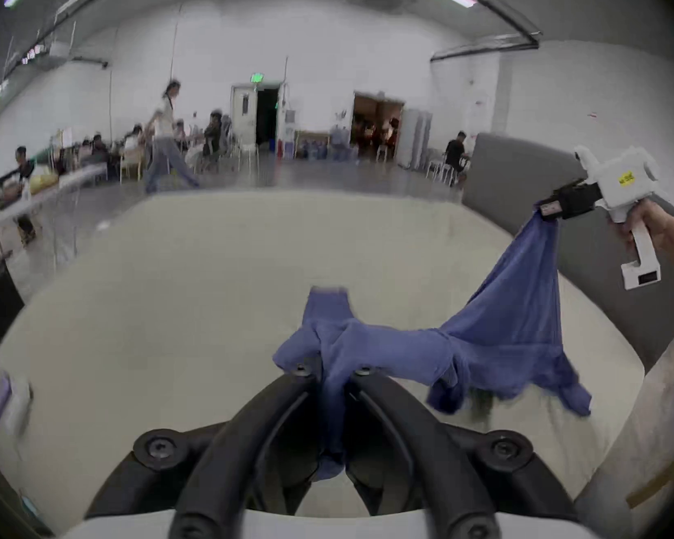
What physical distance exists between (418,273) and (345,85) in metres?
6.84

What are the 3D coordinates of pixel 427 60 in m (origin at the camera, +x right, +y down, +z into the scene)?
(2.918, -6.470, 4.910)

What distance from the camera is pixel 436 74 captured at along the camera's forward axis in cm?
519.1

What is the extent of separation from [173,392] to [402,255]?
81.8 centimetres

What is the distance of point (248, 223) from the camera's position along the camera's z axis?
40.53 inches

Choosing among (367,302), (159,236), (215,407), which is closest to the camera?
(215,407)

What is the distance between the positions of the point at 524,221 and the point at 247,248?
1.27m

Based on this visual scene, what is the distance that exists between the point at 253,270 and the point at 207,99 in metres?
7.04

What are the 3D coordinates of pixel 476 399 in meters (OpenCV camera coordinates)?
(0.267, 0.254, 0.352)

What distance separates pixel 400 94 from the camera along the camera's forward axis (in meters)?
5.50

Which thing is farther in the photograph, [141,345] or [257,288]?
[257,288]

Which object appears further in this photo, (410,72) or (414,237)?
(410,72)

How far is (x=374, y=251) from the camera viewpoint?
0.87m

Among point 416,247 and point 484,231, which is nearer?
point 416,247

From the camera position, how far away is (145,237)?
818 mm

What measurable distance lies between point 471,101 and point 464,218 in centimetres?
754.0

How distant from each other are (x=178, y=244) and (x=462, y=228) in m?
1.47

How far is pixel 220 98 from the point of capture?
15.508 feet

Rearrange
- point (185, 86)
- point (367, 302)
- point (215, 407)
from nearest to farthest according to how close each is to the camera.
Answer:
point (215, 407), point (367, 302), point (185, 86)

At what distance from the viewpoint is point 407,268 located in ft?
2.54

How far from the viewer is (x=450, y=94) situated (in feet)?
18.33

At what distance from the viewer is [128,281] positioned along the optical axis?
0.54 m

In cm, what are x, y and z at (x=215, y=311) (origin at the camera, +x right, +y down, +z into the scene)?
(-29.5, 10.7, 51.2)
